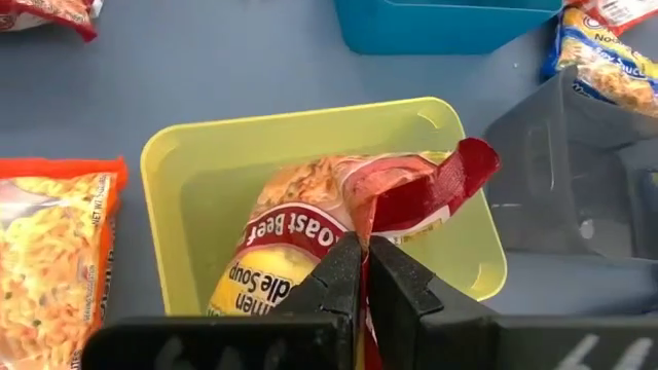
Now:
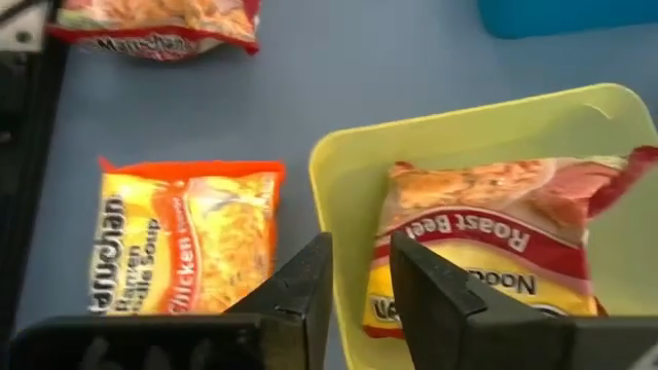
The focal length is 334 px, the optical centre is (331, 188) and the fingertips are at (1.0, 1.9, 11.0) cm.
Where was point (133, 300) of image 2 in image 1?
out of view
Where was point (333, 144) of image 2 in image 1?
[174, 139]
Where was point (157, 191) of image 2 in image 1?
out of view
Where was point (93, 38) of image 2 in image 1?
out of view
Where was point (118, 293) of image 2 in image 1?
out of view
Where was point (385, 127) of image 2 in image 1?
[229, 124]
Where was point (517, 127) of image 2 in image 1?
[365, 133]
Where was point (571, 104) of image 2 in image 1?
[406, 113]
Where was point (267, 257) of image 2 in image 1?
[96, 268]
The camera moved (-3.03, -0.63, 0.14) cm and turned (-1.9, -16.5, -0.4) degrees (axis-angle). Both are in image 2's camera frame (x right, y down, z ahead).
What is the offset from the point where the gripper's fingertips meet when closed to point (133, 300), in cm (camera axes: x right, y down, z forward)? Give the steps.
Same point in image 1: out of view, so can't triangulate
Depth by eye ≈ 18.8 cm
Right of the camera ≈ -11.3 cm
Down from the camera ≈ 6.4 cm
From the fingertips = (right, down, depth) − fingertips = (-11.3, 6.4, 18.8) − (1.0, 1.9, 11.0) = (-12.3, 4.5, 7.8) cm
Between the fingers? no
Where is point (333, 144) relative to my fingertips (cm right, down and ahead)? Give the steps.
Same point in image 1: (174, 139)
Lens distortion: small
Without the rotation = (174, 139) rotated by (1.9, 16.5, 0.4) degrees = (280, 132)
Parallax in x = 280 − 333 = -53 px
Pixels from centre = 280 − 331 = -51 px
Depth = (focal length × move right − pixels from centre × move ahead) / parallax = (334 × (-3.03) − (-51) × 0.14) / (-53) = (-1012.02 − (-7.14)) / (-53) = -1004.88 / (-53) = 19.0 cm
Right of the camera = (x − centre x) × depth / focal length = (333 − 331) × 19.0 / 334 = 0.1 cm
Down from the camera = (y − centre y) × depth / focal length = (144 − 188) × 19.0 / 334 = -2.5 cm
From the fingertips = (right, down, depth) − fingertips = (0.1, -2.5, 19.0) − (1.0, 1.9, 11.0) = (-0.9, -4.4, 8.0) cm
Between the fingers? no
